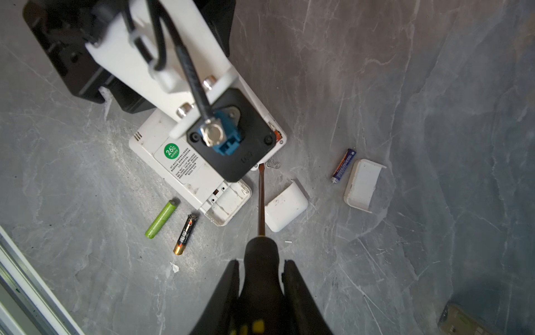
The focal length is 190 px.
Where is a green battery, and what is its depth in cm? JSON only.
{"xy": [160, 220], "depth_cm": 20.4}
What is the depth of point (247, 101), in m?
0.08
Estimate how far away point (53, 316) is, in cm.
21.2
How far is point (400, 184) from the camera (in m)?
0.24
